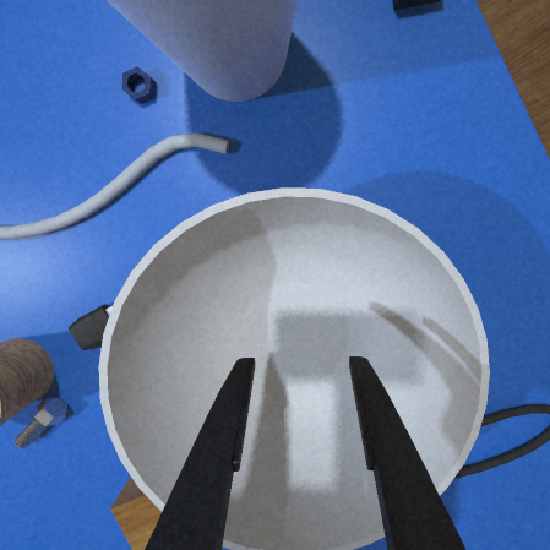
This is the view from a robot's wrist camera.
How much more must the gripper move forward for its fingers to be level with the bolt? around 25 millimeters
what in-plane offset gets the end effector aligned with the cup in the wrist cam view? left: 23 millimeters, up: 101 millimeters
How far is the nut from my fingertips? around 150 millimeters
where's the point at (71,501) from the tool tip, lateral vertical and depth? left: 127 millimeters, down: 121 millimeters, forward: 17 millimeters
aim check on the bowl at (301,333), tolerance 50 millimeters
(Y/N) Y
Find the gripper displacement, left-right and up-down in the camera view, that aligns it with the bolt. left: 129 millimeters, down: 63 millimeters
